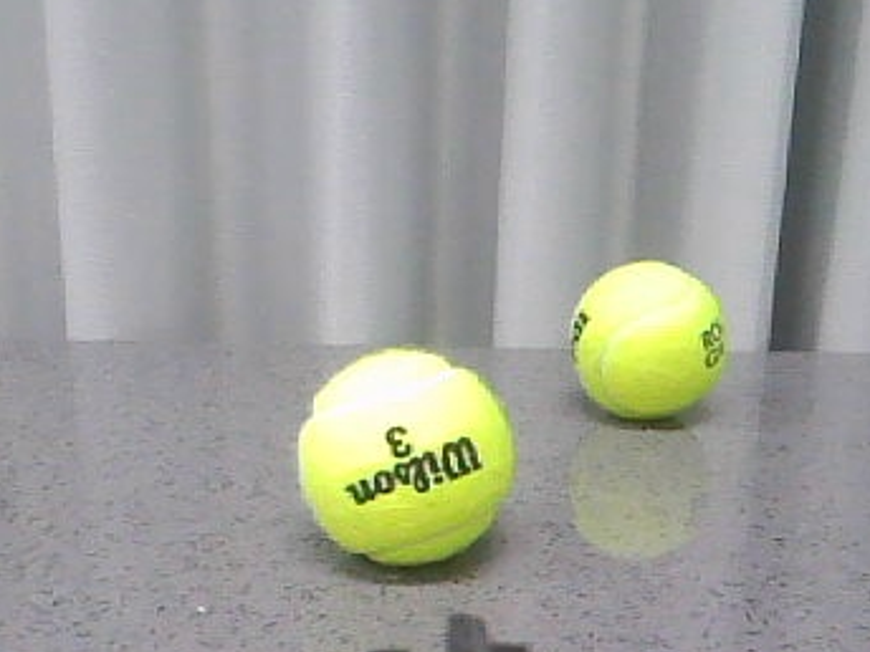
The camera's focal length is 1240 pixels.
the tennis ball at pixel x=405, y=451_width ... 2.5 inches
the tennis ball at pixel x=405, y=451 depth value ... 14.4 inches
